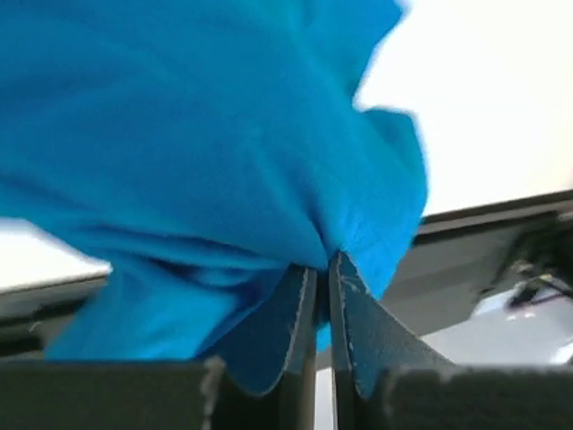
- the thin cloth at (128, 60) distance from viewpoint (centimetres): 17.1
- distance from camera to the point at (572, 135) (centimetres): 46.2
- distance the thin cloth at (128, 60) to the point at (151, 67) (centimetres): 0.7
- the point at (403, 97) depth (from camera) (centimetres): 32.7
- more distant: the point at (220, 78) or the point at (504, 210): point at (504, 210)
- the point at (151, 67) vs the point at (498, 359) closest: point at (151, 67)
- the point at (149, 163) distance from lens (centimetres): 17.6
